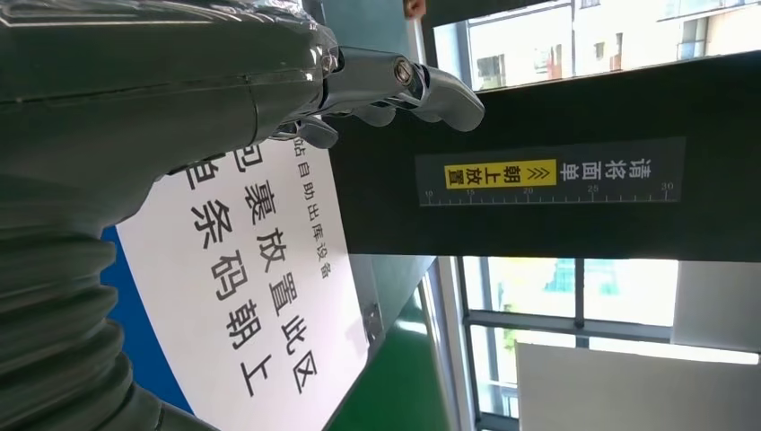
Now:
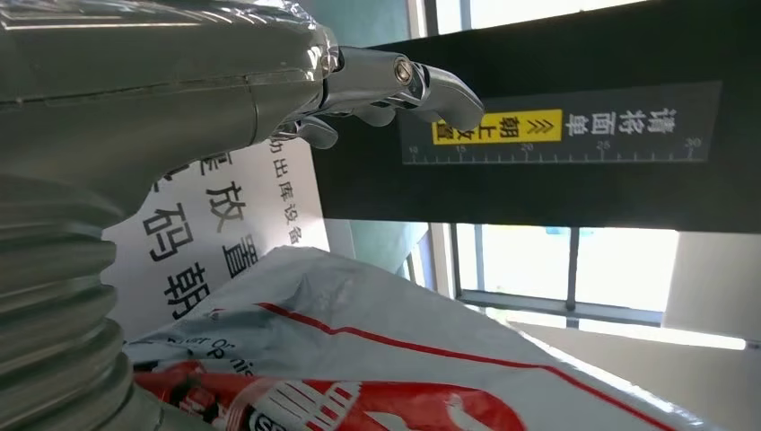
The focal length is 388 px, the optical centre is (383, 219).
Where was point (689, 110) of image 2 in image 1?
[662, 160]
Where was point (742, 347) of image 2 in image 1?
[755, 361]
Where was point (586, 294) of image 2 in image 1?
[595, 312]
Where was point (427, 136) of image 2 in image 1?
[441, 181]
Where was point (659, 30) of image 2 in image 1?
[632, 96]
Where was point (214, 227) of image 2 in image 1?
[262, 268]
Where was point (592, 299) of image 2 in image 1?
[601, 316]
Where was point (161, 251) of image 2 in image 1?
[224, 291]
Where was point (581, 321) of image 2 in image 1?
[591, 339]
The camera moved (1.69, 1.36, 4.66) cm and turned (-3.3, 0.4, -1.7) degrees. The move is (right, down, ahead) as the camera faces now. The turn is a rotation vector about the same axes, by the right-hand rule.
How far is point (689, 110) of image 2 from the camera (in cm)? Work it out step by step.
In image 1: (662, 160)
Lens distortion: small
Without the rotation = (662, 160) rotated by (3.3, -0.4, 1.7) degrees = (663, 146)
Disparity in y = 146 − 110 = 36 px
Pixels from centre = 146 − 219 = -73 px
Depth = (focal length × move down − pixels from centre × move ahead) ÷ disparity = (388 × 1.36 − (-73) × 4.66) ÷ 36 = (527.68 − (-340.18)) ÷ 36 = 867.86 ÷ 36 = 24.1 cm
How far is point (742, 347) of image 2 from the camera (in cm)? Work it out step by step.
In image 1: (755, 361)
Lens distortion: small
Without the rotation = (755, 361) rotated by (3.3, -0.4, 1.7) degrees = (739, 346)
Disparity in x = 739 − 742 = -3 px, too small to triangulate
Depth by eye ≈ 227.9 cm
